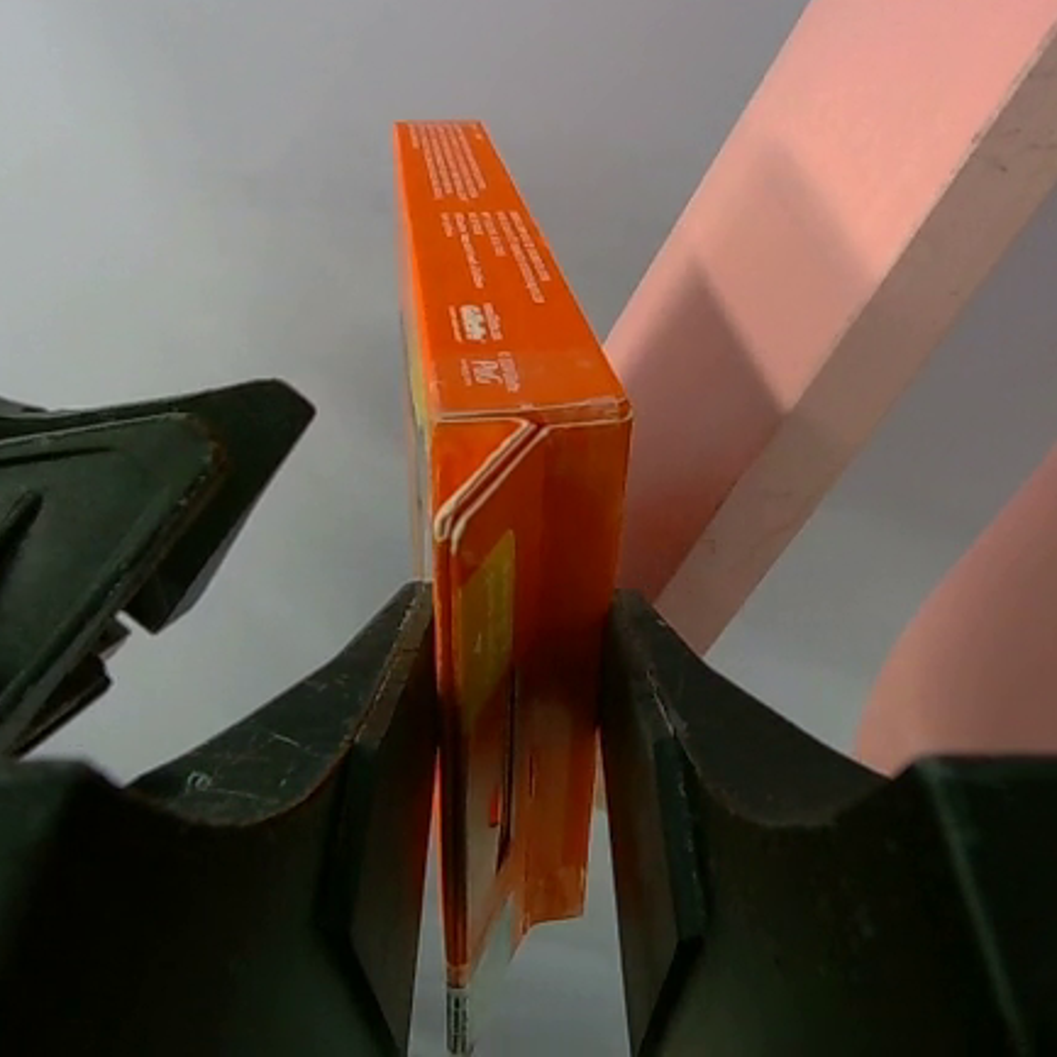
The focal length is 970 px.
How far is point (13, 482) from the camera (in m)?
0.183
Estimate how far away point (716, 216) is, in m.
0.277
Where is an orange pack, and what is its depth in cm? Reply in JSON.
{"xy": [516, 391], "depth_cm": 11.7}
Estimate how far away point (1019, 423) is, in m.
0.480
